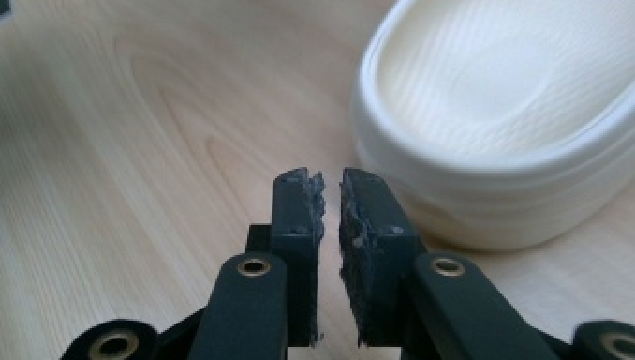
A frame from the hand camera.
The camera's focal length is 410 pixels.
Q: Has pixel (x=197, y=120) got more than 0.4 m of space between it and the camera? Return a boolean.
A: false
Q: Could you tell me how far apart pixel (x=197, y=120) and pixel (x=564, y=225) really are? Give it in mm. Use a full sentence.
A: The direct distance between pixel (x=197, y=120) and pixel (x=564, y=225) works out to 157 mm.
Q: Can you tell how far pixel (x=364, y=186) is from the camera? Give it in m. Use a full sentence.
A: Relative to the camera, pixel (x=364, y=186) sits at a depth of 0.089 m.
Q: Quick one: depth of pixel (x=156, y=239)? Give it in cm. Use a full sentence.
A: Looking through the camera, pixel (x=156, y=239) is about 16.7 cm away.
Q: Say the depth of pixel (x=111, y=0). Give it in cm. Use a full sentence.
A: Seen from the camera, pixel (x=111, y=0) lies at a depth of 26.9 cm.
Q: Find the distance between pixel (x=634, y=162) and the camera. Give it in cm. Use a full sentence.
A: The range from the camera to pixel (x=634, y=162) is 13.9 cm.
